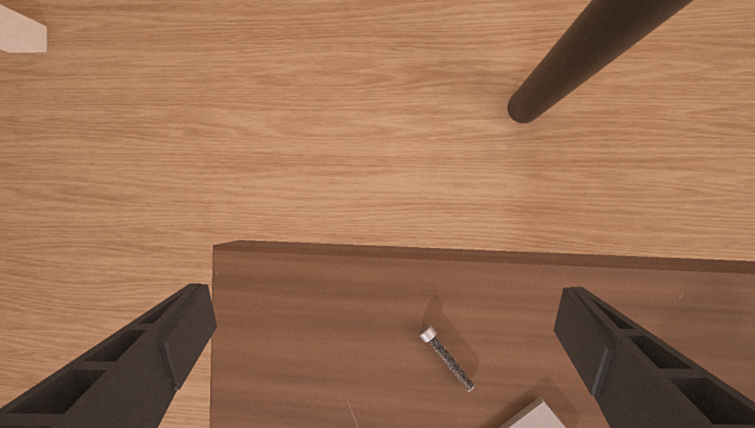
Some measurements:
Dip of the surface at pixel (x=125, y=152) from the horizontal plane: 0°
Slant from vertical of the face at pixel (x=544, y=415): 90°
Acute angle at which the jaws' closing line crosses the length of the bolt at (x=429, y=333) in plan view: 51°
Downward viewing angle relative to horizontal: 83°
